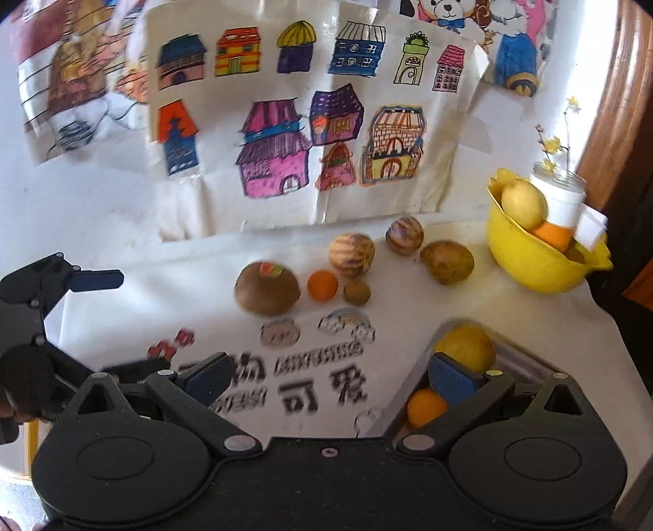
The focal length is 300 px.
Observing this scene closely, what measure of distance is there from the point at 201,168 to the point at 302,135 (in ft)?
0.367

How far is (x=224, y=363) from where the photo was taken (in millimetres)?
115

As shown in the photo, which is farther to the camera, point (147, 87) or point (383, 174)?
point (383, 174)

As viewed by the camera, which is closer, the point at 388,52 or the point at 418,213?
the point at 388,52

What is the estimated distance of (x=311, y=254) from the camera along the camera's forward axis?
38.0 cm

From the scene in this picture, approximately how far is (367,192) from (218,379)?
0.312 meters

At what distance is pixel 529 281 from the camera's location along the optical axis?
1.143 ft

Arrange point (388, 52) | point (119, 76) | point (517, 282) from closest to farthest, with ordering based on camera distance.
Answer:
point (119, 76) → point (388, 52) → point (517, 282)

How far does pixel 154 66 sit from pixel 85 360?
11.89 inches

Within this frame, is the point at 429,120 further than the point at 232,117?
Yes

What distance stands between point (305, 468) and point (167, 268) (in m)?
0.362

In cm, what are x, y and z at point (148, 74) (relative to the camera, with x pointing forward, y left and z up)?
(17.9, 15.4, 17.6)

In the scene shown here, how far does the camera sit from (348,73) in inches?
9.88

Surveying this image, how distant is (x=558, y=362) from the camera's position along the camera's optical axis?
11.39 inches

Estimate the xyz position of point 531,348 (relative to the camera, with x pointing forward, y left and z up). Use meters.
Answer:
(0.303, -0.241, -0.079)

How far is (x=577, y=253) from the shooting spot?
1.109 ft

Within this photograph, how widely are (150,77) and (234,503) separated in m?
0.290

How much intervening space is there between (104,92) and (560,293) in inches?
24.48

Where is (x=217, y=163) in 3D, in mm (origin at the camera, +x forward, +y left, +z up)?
(286, 118, 124)

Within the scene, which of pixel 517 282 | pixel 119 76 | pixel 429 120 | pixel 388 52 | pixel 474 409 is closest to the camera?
pixel 474 409

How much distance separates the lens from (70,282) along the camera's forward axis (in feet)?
0.620

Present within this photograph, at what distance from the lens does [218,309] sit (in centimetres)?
31.3

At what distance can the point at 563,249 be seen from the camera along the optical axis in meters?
0.317
